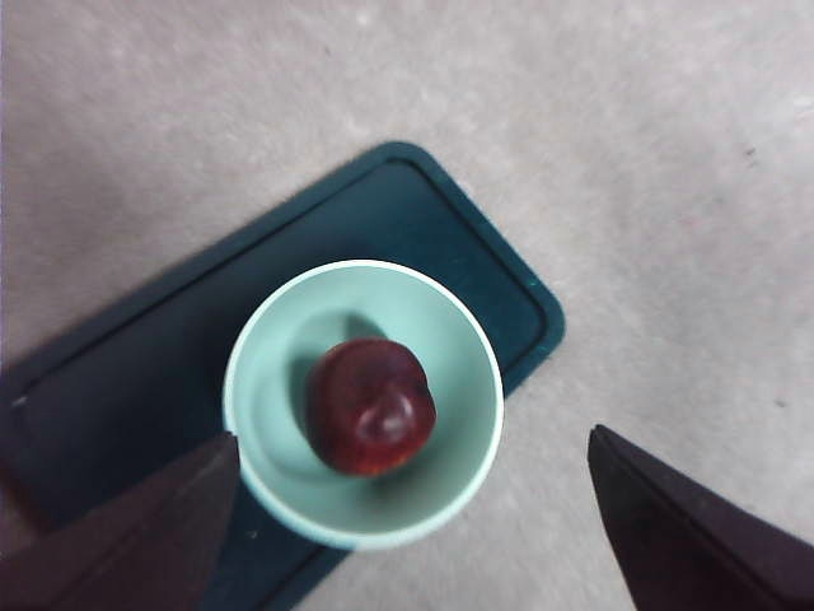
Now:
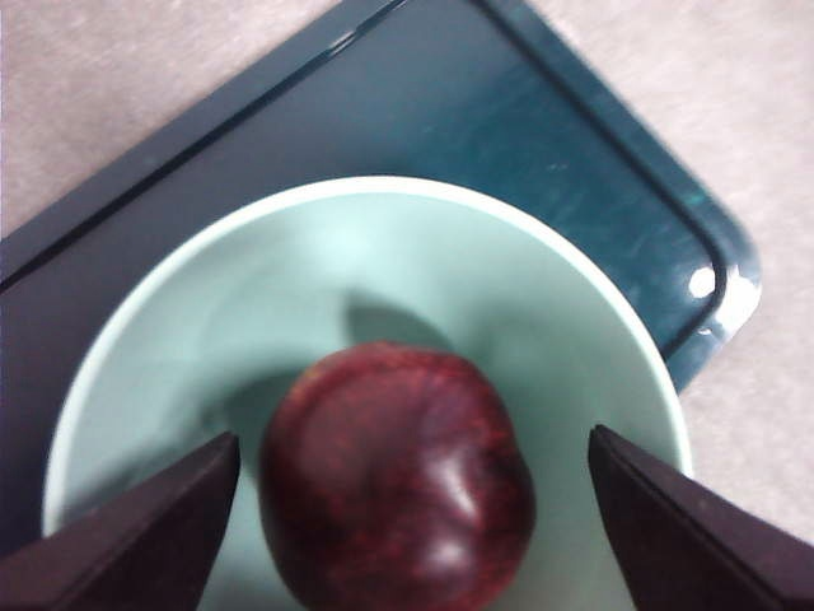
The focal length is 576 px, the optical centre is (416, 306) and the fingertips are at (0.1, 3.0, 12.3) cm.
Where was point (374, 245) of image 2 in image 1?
[363, 293]
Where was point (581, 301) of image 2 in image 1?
[460, 324]
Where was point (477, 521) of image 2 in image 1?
[408, 409]
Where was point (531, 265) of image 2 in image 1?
[438, 306]
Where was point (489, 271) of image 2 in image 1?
[419, 309]
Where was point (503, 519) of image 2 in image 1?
[421, 413]
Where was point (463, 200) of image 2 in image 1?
[407, 272]
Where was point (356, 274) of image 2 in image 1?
[351, 307]
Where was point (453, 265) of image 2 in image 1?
[399, 304]
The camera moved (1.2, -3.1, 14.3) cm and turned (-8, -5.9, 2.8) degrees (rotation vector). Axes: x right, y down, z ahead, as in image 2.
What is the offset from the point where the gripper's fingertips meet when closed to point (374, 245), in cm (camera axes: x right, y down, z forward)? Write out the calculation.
Match in image 1: (363, 293)
Lens distortion: small
Corrected for the turn = (363, 293) rotated by (8, 5.9, -2.8) degrees = (420, 213)
Shift in x = 420 - 374 = 46 px
Pixels from centre = 420 - 416 = 4 px
Depth = (focal length × move right - pixels from centre × move ahead) / shift = (576 × 1.2 - 4 × 14.3) / 46 = (691.2 - 57.2) / 46 = 634 / 46 = 13.8 cm
Right of the camera = (x - centre x) × depth / focal length = (374 - 416) × 13.8 / 576 = -1.0 cm
Down from the camera = (y - centre y) × depth / focal length = (245 - 306) × 13.8 / 576 = -1.5 cm
From the fingertips = (right, down, depth) - fingertips = (-1.0, -1.5, 13.8) - (0.1, 3.0, 12.3) = (-1.1, -4.5, 1.5) cm
Between the fingers? no
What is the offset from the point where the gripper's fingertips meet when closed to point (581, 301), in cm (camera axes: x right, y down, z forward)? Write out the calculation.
Match in image 1: (460, 324)
Lens distortion: small
Corrected for the turn = (460, 324) rotated by (8, 5.9, -2.8) degrees = (520, 239)
Shift in y = 239 - 301 = -62 px
Pixels from centre = 239 - 306 = -67 px
Depth = (focal length × move down - pixels from centre × move ahead) / shift = (576 × (-3.1) - (-67) × 14.3) / (-62) = (-1785.6 - (-958.1)) / (-62) = -827.5 / (-62) = 13.3 cm
Right of the camera = (x - centre x) × depth / focal length = (581 - 416) × 13.3 / 576 = 3.8 cm
Down from the camera = (y - centre y) × depth / focal length = (301 - 306) × 13.3 / 576 = -0.1 cm
From the fingertips = (right, down, depth) - fingertips = (3.8, -0.1, 13.3) - (0.1, 3.0, 12.3) = (3.7, -3.1, 1.0) cm
Between the fingers? no
